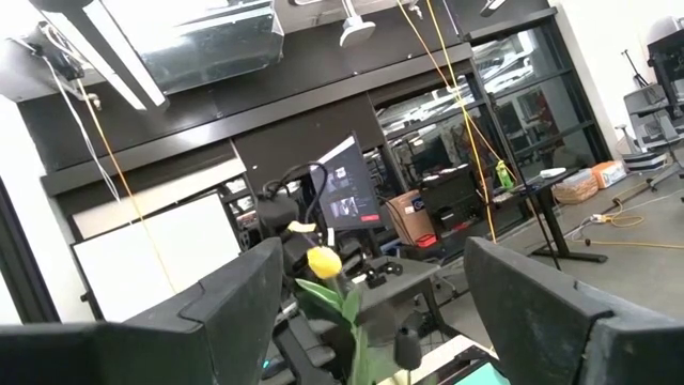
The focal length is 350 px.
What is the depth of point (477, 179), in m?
2.55
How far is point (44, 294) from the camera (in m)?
0.59
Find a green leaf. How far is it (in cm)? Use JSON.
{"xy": [322, 292], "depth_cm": 47.0}
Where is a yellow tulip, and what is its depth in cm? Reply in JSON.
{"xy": [324, 258], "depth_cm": 46.6}
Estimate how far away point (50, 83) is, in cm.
305.2
